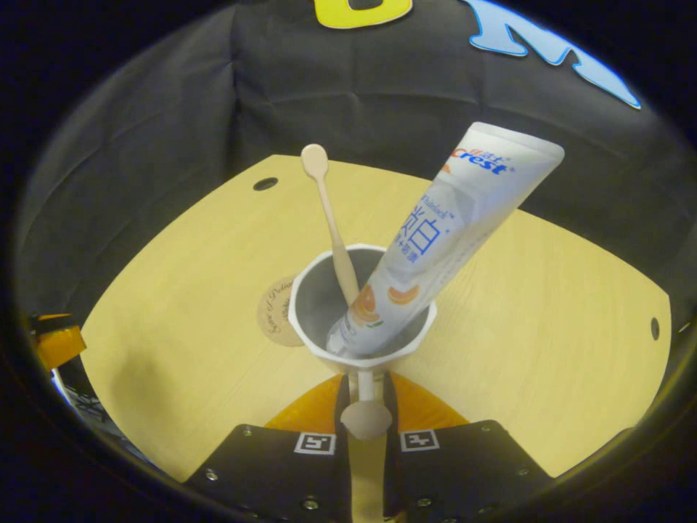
Query: Is the point at x=512, y=363 nearer to the point the photo was taken from than the point at x=218, y=296?
Result: Yes.
Query: Which is more close to camera, the point at x=409, y=367 or the point at x=497, y=266?
Result: The point at x=409, y=367.
Query: distance from the point at x=512, y=363 to the point at x=184, y=315 (centimetres)? Write numbers in words.
Result: Forty-four centimetres.
Query: Say the depth of the point at x=184, y=315. (Unit: centimetres) Write numbers in words.
Result: Twenty-eight centimetres.
Query: Estimate the real-world distance between the point at x=409, y=367 and the point at x=254, y=301. (Unit: centimetres) Write numbers in words.
Result: Twenty-one centimetres.
Query: Looking at this photo, what's the depth of the point at x=254, y=301 (centimetres)? Write numbers in words.
Result: Twenty-eight centimetres.
Query: From where this photo was taken, how far away is the point at x=495, y=115 (centimetres)? Write numbers in words.
Result: Thirty-one centimetres.
Query: Estimate the true distance between the point at x=495, y=115 and the point at x=218, y=296. (Unit: centimetres) Write numbers in words.
Result: Sixty-two centimetres.
